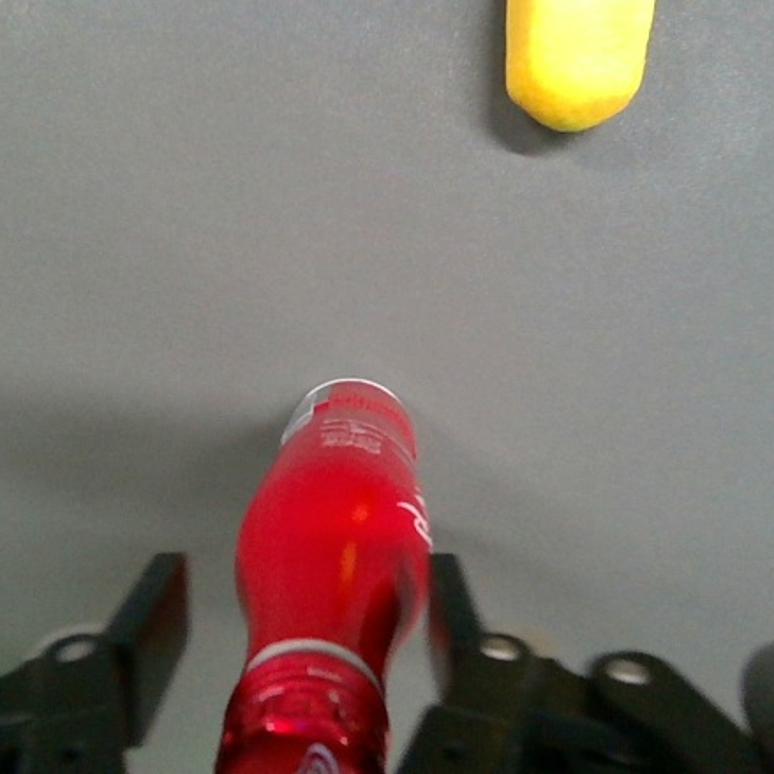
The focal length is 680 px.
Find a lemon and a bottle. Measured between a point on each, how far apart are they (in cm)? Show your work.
Lemon: at (579, 18), depth: about 21.5 cm
Bottle: at (332, 529), depth: about 15.3 cm
Gap across the image: about 16.6 cm
Depth gap = 21.5 - 15.3 = 6.2 cm
Straight-line distance = sqrt(gap across the image^2 + depth gap^2) = sqrt(16.6^2 + 6.2^2) = 17.7 cm
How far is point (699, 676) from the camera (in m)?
0.297
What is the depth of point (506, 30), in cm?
24.0
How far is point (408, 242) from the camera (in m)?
0.270
